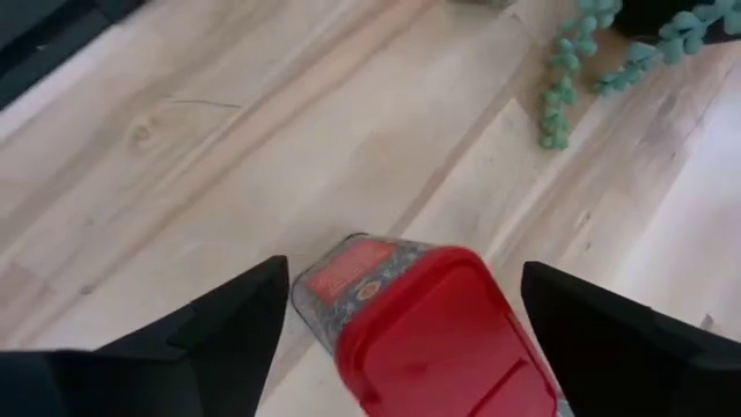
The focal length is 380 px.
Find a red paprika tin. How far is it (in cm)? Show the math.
Position in the image: (400, 301)
Edge pixels: (352, 391), (501, 294)
Size in the image = sqrt((501 - 352)^2 + (391 - 294)^2) = 178 px
True size ≈ 4.5 cm
Depth = focal length * true size / size in the image = 380 * 4.5 / 178 = 9.6 cm
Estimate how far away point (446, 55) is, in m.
0.188
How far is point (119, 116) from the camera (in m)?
0.137
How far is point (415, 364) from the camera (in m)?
0.088
